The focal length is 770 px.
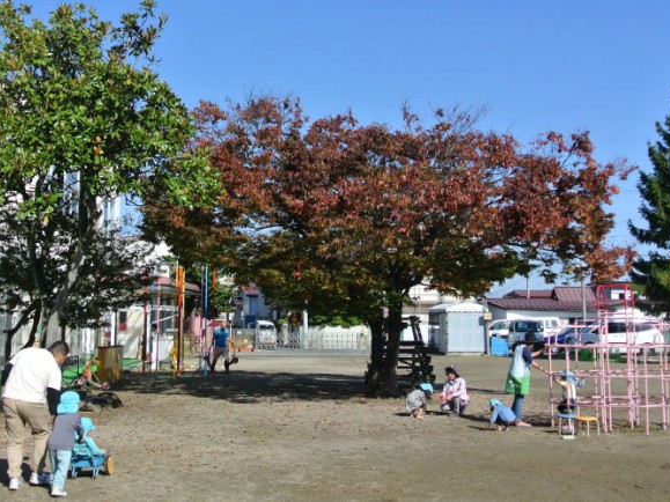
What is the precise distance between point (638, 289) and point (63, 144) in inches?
1276

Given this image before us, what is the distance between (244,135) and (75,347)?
1542 centimetres

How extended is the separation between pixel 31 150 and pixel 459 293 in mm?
10292

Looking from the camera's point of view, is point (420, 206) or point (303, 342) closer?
point (420, 206)

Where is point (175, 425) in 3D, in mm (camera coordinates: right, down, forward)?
(-2805, 3060, 13394)

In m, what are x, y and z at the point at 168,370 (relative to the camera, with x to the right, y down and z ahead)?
(-5.93, 4.26, 27.11)

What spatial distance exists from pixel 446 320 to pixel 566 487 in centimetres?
3422

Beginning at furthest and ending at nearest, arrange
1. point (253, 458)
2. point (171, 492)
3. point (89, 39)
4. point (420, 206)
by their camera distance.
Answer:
point (420, 206), point (89, 39), point (253, 458), point (171, 492)

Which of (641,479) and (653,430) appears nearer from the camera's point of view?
(641,479)

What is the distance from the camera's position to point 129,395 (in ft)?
59.7

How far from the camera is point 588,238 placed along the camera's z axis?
16.4 m

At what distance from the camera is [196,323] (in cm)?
5332

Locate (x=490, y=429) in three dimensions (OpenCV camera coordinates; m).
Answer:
(2.64, 3.05, 13.33)

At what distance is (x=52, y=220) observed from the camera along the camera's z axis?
14659 millimetres

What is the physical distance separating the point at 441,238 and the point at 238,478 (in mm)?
8592

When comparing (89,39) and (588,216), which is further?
(588,216)

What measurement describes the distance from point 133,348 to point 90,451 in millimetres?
25339

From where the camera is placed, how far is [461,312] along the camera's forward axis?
4204 centimetres

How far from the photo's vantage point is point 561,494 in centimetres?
820

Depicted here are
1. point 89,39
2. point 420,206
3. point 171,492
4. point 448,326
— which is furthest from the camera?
point 448,326

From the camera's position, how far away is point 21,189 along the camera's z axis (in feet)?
40.1

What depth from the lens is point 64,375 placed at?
2187 cm

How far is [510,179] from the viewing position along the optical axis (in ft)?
53.2
